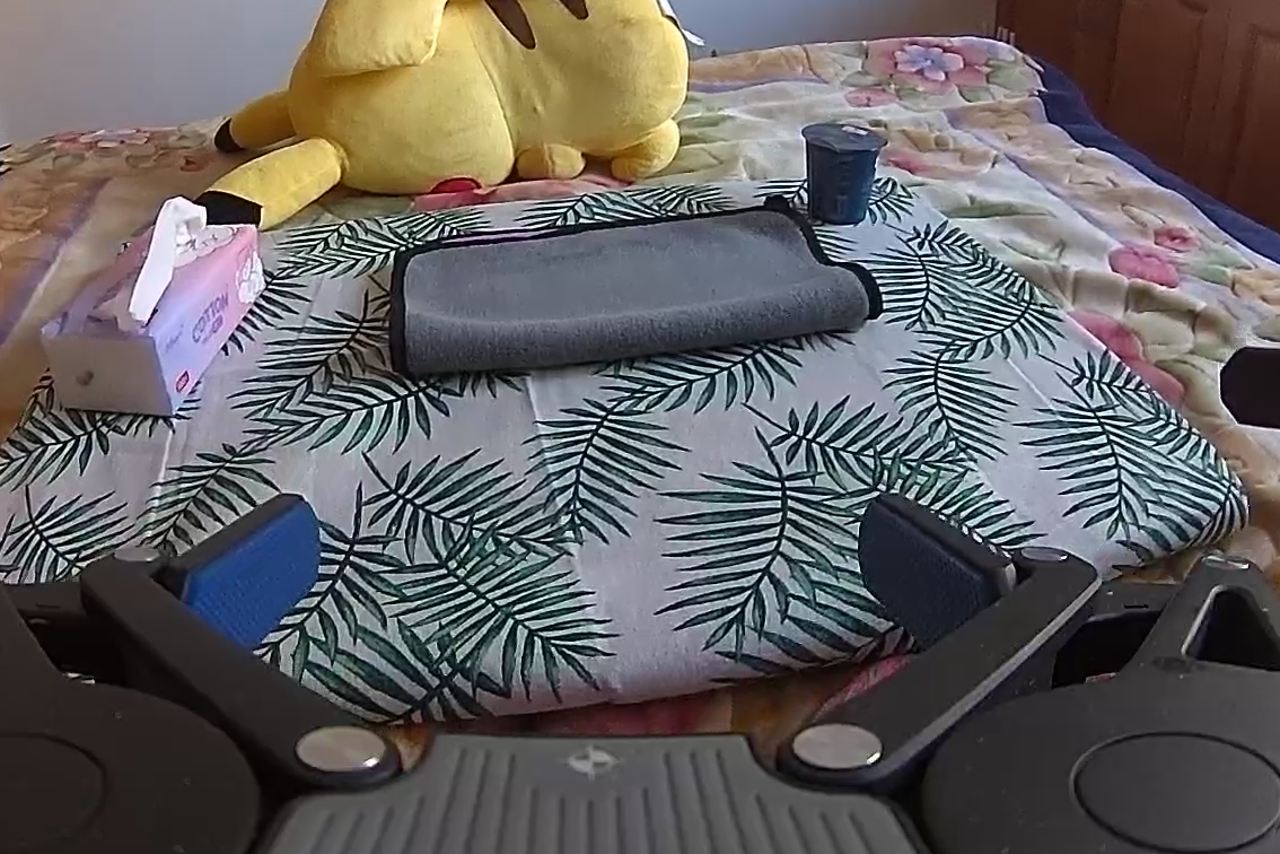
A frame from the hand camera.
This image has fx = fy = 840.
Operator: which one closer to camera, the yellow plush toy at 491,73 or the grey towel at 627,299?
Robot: The grey towel, by the look of it.
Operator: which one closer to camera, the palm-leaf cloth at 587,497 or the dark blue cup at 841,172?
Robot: The palm-leaf cloth, by the look of it.
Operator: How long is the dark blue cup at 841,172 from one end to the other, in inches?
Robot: Roughly 3.3 in.
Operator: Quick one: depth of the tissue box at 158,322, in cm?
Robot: I'd say 42.2 cm.
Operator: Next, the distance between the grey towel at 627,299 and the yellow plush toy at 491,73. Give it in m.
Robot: Close to 0.337 m.
